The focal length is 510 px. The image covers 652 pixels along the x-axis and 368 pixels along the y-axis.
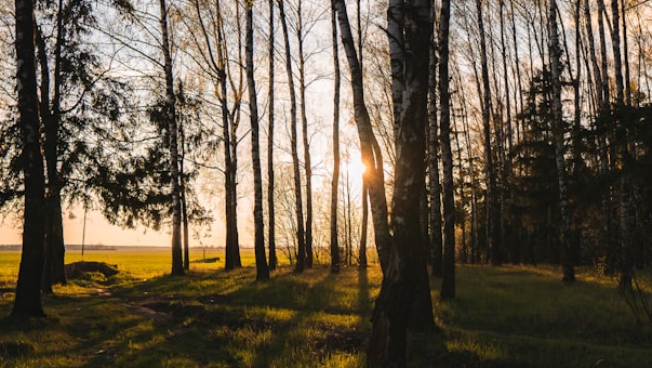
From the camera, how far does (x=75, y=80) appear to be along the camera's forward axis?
51.9 feet

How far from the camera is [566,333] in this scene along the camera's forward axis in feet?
29.7

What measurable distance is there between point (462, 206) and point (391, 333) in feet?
101

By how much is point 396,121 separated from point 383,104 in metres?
17.9

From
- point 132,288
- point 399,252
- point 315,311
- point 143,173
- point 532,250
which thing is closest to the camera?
point 399,252

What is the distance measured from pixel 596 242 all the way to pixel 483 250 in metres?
13.7

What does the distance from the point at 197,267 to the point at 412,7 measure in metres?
27.5

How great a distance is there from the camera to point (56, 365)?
7.05 meters

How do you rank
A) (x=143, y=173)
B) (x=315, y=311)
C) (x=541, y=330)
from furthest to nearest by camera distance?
1. (x=143, y=173)
2. (x=315, y=311)
3. (x=541, y=330)

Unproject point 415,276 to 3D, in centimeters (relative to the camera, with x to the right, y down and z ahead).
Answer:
(104, 106, 575)

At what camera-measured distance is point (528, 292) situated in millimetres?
13363

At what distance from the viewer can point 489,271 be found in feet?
67.7

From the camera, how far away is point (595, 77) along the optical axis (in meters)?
20.9

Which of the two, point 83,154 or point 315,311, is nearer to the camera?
point 315,311

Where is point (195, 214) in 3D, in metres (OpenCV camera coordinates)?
(-5.83, 1.42, 23.55)

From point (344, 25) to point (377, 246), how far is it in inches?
170

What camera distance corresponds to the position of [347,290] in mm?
14370

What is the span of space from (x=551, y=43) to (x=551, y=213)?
10449 mm

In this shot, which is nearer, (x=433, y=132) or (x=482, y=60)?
(x=433, y=132)

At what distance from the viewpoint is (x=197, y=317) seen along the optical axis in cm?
1117

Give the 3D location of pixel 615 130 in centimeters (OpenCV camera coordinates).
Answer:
(649, -119, 1103)

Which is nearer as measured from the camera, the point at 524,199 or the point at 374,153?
the point at 374,153

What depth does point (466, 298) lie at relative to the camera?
12.3m
